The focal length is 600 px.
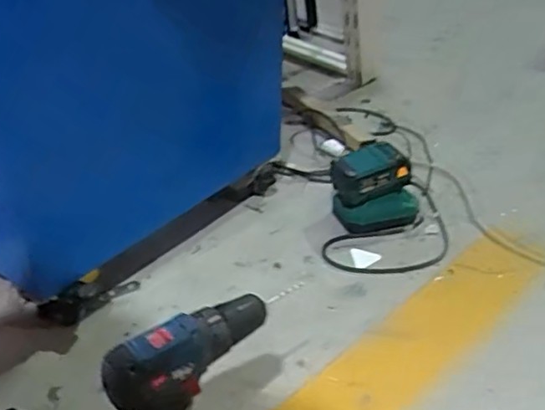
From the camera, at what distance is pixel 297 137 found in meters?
1.353

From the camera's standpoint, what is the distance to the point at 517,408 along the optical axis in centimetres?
70.7

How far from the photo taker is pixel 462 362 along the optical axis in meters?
0.766

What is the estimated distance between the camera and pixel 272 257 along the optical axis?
3.098 ft

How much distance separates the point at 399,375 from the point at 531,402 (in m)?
0.155

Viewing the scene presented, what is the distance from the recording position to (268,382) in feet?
2.397

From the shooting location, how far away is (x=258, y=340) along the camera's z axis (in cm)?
79.2

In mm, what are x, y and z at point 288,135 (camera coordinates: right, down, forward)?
(37, -158, 1374)

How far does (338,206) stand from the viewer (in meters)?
1.025

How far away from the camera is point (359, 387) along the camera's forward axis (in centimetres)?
73.1

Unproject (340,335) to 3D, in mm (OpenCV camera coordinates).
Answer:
(91, 173, 804)

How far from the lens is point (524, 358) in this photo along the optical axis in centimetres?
78.0

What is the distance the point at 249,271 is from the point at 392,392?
0.965 feet

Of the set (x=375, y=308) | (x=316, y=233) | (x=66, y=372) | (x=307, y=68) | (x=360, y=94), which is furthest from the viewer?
(x=307, y=68)

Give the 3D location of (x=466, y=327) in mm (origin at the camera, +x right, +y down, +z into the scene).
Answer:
(266, 167, 824)

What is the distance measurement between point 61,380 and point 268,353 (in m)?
0.255

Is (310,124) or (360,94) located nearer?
(310,124)

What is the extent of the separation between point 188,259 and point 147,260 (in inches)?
2.53

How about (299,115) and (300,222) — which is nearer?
(300,222)

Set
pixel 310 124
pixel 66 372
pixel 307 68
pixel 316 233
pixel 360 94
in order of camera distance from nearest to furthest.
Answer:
pixel 66 372, pixel 316 233, pixel 310 124, pixel 360 94, pixel 307 68

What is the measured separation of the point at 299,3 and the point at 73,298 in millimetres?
1131

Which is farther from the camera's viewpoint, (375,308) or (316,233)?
(316,233)

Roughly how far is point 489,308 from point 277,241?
1.115 feet
